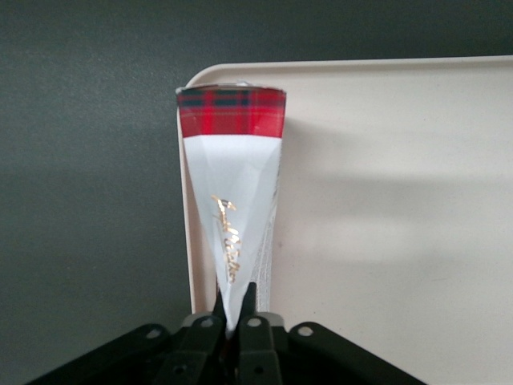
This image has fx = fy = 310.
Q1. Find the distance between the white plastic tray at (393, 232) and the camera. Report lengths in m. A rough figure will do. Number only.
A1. 0.23

